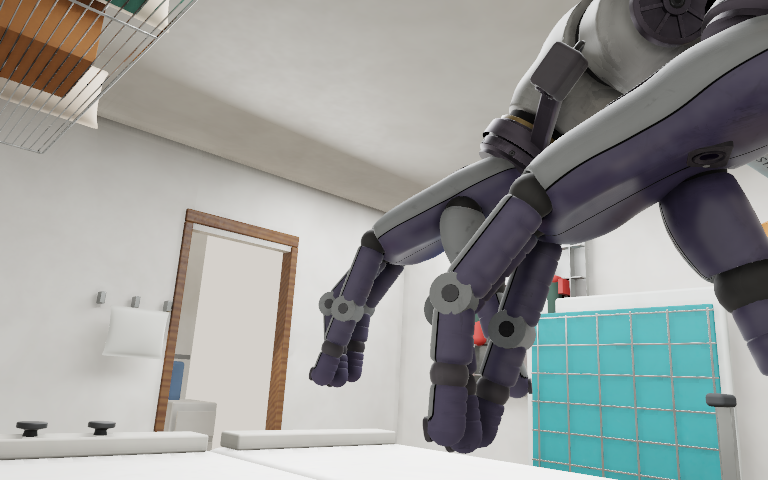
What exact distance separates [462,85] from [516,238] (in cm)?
284.1

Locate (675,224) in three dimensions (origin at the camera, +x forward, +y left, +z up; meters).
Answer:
(0.230, -0.119, 0.006)

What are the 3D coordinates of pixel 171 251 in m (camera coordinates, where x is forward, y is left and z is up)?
(3.689, 1.396, -0.076)

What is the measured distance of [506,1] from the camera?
2.27 metres

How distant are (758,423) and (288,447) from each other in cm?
256.0

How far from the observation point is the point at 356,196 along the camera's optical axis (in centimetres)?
474.0

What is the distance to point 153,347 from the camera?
10.790 feet

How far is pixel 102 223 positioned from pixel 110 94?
77.4cm

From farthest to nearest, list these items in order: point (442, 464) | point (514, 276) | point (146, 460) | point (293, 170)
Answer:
point (293, 170) → point (442, 464) → point (146, 460) → point (514, 276)

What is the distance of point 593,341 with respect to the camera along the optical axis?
349.0cm

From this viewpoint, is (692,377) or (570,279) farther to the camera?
(570,279)

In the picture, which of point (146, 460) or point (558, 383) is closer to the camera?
point (146, 460)

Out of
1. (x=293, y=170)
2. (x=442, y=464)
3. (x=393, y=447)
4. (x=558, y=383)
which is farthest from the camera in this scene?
(x=293, y=170)

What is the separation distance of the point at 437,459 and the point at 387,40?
5.889 feet

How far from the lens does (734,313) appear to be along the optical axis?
0.21 meters

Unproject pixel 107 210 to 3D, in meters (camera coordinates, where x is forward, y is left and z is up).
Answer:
(3.450, 1.698, 0.181)

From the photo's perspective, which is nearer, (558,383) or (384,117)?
(384,117)

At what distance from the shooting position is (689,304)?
3147 millimetres

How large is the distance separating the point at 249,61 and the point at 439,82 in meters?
0.97

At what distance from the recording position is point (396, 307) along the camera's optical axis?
503.5cm

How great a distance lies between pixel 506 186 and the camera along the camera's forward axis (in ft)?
1.19

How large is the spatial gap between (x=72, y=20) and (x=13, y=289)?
90.37 inches

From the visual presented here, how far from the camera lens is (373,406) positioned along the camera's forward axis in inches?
184.35
